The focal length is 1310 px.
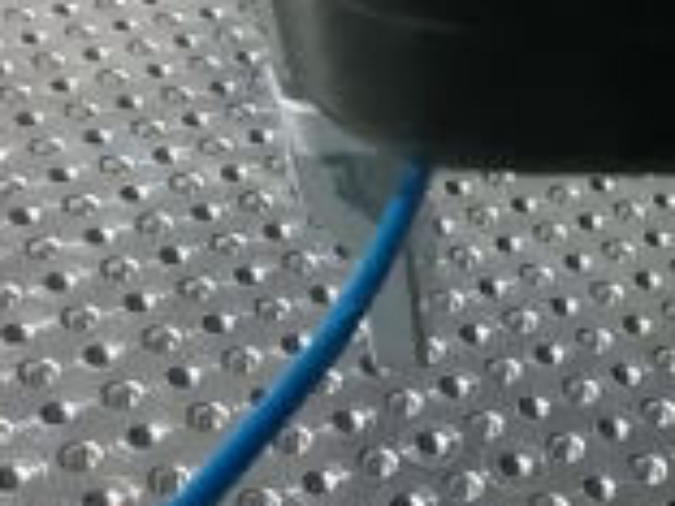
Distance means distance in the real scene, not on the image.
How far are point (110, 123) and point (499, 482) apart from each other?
16.7cm

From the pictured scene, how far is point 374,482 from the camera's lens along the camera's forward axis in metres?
0.294

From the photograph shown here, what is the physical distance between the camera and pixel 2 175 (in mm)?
373

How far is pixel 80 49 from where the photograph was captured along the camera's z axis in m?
0.424

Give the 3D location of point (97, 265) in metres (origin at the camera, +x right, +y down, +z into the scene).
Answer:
(-0.059, 0.003, 0.345)

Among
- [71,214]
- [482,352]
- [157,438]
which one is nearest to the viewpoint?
[157,438]

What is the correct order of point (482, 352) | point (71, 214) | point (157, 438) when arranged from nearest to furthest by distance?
point (157, 438), point (482, 352), point (71, 214)

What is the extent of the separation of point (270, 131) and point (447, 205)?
2.37 inches

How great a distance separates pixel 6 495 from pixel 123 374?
41 millimetres

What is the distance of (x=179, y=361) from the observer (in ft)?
1.052

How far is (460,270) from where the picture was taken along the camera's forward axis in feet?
1.158

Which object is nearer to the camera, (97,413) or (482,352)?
(97,413)

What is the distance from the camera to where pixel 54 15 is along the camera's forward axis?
0.440 meters

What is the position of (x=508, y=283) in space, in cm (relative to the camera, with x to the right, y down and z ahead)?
(4.5, 0.8, 34.9)

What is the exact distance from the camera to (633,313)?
34.3 cm

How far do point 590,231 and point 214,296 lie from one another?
0.108 meters

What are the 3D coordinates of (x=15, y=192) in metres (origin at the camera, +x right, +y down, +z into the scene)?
(-0.085, -0.016, 0.371)

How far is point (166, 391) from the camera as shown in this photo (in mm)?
313

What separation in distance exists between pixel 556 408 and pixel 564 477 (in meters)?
0.022

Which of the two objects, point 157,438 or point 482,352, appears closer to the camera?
point 157,438

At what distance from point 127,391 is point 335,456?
5.2 cm

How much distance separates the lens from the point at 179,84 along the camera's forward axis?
414 millimetres
